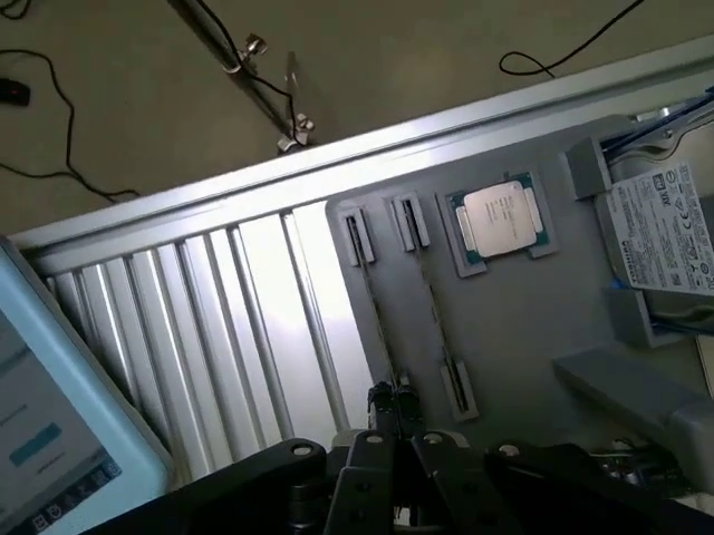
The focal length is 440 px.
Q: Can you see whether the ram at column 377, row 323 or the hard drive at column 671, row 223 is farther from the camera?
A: That would be the ram.
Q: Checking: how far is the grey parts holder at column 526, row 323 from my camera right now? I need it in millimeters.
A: Around 285 mm.
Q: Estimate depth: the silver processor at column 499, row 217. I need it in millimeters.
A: I'd say 273 mm.
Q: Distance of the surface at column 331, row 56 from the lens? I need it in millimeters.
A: About 1150 mm from the camera.
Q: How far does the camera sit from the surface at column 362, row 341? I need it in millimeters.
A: 296 mm from the camera.
